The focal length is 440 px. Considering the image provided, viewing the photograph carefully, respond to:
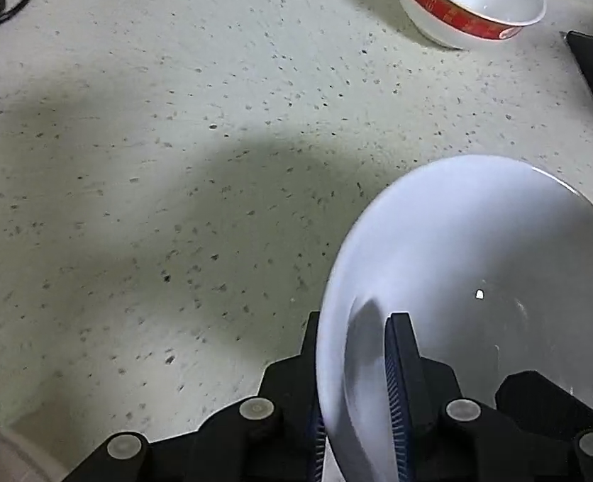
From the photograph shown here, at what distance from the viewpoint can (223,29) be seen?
24.2 centimetres

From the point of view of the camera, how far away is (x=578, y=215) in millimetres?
117

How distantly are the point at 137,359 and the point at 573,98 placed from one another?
1.094ft

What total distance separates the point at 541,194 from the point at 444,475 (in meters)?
0.09

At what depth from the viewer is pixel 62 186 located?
19.9cm

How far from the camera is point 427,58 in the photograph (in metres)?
0.26

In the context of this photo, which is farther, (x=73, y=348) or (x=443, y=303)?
(x=73, y=348)

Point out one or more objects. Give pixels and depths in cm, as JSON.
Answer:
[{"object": "white plate", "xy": [506, 290], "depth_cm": 13.6}, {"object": "countertop", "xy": [116, 149], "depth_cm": 20.9}]

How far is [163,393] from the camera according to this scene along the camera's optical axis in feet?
0.58

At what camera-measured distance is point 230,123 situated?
0.22 meters

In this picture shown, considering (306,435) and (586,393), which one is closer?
(306,435)

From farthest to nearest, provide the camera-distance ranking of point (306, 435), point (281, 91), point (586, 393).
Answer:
point (281, 91) → point (586, 393) → point (306, 435)

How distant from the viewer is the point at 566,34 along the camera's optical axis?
0.30 metres

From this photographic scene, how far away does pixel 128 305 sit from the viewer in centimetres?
18.6

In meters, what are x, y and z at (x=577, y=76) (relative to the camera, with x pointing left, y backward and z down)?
(-0.222, -0.281, -0.131)

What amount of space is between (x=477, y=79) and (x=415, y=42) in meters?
0.05

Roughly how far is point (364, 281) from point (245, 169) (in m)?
0.11

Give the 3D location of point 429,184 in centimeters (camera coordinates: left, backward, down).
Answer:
(-3.8, -12.0, -1.6)
